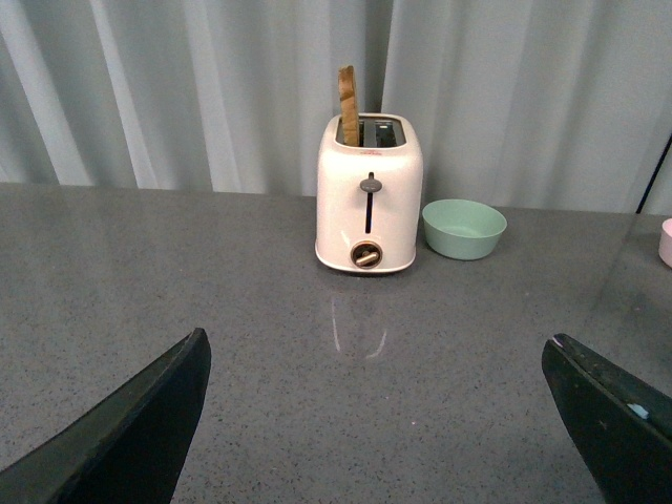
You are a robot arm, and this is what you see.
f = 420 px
I need the width of the cream toaster. Use centimeters.
My estimate is 12.4 cm.

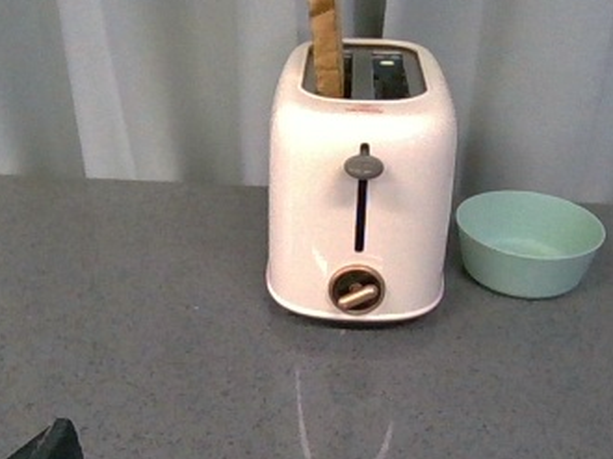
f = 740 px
I need the width of the green bowl. Use centimeters.
My estimate is 11.3 cm.

